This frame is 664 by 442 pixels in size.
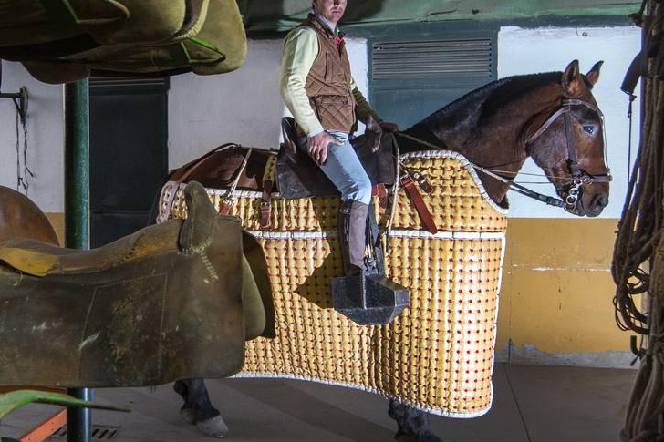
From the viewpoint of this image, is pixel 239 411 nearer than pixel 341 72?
No

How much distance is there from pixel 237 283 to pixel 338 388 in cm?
315

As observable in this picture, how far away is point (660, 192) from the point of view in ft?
5.47

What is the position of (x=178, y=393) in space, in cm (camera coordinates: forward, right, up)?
(373, -82, -91)

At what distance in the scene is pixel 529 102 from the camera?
10.9 feet

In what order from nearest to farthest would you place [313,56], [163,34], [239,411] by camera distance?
[163,34] → [313,56] → [239,411]

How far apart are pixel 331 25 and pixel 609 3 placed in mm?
2166

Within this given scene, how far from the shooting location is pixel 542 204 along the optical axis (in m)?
4.88

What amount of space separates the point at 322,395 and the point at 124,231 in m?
2.06

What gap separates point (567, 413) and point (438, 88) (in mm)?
2127

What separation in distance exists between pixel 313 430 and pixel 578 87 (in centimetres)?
202

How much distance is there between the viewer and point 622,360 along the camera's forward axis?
4984 millimetres

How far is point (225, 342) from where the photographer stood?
48.3 inches

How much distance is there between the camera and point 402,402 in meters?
3.28

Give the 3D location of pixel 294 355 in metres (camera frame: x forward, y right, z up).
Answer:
(3.34, -0.18, -0.63)

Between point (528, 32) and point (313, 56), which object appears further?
point (528, 32)

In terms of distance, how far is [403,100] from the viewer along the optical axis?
4865 mm

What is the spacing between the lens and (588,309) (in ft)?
16.2

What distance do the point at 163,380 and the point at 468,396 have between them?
2.17 metres

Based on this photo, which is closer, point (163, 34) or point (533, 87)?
point (163, 34)

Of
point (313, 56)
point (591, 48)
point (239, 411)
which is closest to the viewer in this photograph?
point (313, 56)

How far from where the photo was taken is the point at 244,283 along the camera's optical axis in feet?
4.64

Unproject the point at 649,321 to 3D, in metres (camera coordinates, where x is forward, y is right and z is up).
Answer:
(1.66, 0.67, -0.21)
